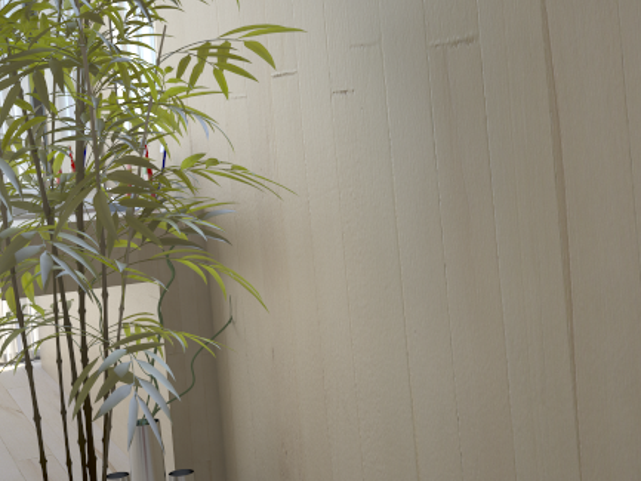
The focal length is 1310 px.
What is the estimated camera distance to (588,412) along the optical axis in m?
1.74

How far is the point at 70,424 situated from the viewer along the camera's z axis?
461 cm

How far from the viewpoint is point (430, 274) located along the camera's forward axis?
216 centimetres

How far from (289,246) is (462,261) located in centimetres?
84

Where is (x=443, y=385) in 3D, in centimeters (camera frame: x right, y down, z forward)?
(20, 23, 216)

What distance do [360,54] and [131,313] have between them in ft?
5.57

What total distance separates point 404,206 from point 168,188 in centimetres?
40

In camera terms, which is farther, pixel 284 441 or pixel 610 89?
pixel 284 441

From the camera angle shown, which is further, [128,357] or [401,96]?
[128,357]

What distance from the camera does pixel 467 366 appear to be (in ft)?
6.79

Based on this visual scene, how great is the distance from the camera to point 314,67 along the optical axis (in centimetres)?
256

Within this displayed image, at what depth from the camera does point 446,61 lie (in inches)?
78.9

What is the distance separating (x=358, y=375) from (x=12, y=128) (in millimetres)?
807

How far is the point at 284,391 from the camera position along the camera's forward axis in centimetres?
297

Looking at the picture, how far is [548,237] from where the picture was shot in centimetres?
178

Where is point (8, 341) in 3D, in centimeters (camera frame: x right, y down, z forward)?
(-50, 16, 214)

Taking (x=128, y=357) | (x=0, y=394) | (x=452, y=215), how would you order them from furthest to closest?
(x=0, y=394), (x=128, y=357), (x=452, y=215)

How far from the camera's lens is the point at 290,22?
8.71ft

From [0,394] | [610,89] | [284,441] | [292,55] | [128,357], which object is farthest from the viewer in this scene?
[0,394]

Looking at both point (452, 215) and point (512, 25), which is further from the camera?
point (452, 215)

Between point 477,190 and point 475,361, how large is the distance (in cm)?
27

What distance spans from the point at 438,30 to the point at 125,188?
0.58m

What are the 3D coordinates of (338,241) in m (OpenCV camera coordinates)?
(0.03, 0.00, 2.54)
